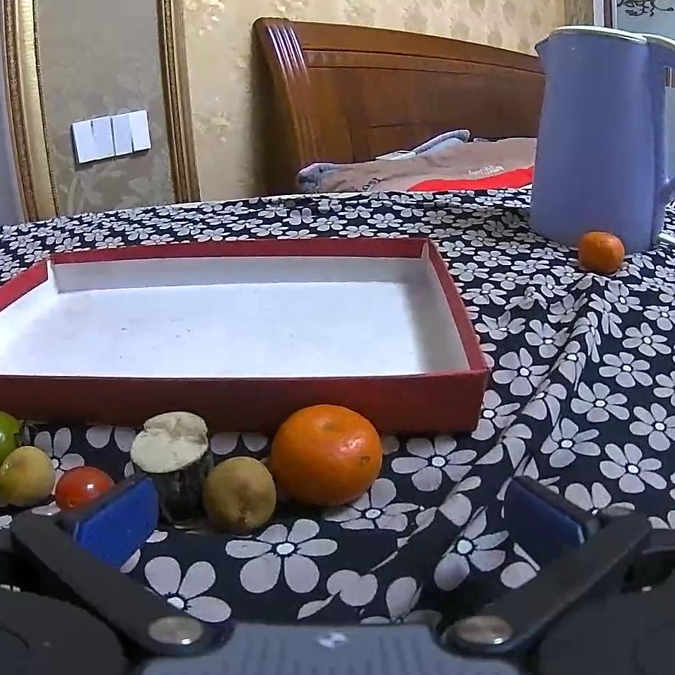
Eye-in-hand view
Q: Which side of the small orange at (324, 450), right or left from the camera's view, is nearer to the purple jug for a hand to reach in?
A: Right
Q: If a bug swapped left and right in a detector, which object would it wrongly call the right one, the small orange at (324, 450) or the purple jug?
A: The small orange
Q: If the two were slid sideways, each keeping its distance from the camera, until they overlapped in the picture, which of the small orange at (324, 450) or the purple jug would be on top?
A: The small orange
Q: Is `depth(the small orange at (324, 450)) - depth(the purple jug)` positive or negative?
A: Negative
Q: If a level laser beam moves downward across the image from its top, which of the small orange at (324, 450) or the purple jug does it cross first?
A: The purple jug
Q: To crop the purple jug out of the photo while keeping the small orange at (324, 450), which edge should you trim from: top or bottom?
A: Top
